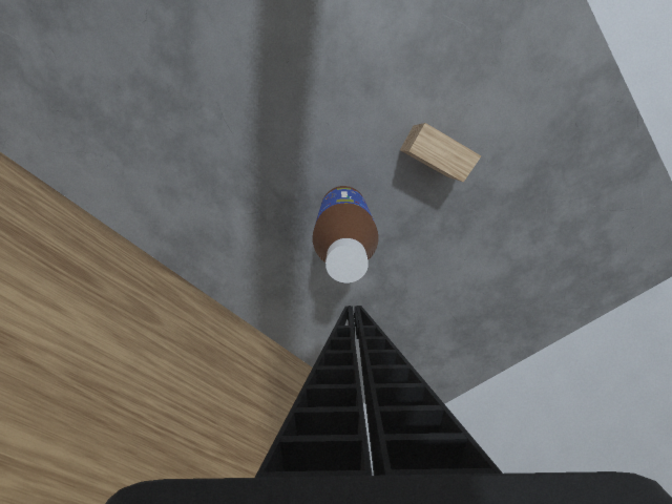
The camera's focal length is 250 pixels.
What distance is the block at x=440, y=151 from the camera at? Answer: 0.250 m
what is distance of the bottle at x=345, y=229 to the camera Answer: 0.190 m
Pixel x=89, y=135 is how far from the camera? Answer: 0.288 m
